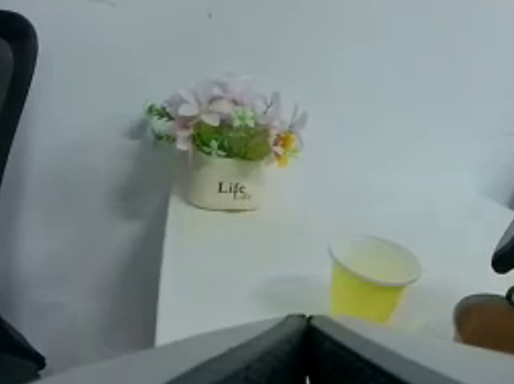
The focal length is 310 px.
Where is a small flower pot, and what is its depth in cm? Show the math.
Location: (226, 185)
Edge pixels: (190, 179), (263, 190)
Span in the image = √((263 − 190)² + (190 − 179)²) = 74 px
True span ≈ 10.5 cm
Distance from the camera = focal length × true span / span in the image = 310 × 10.5 / 74 = 44.0 cm
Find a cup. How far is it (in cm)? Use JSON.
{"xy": [382, 283], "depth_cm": 20.5}
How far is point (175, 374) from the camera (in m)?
0.066
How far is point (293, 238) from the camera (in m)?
0.395
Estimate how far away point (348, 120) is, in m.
0.588
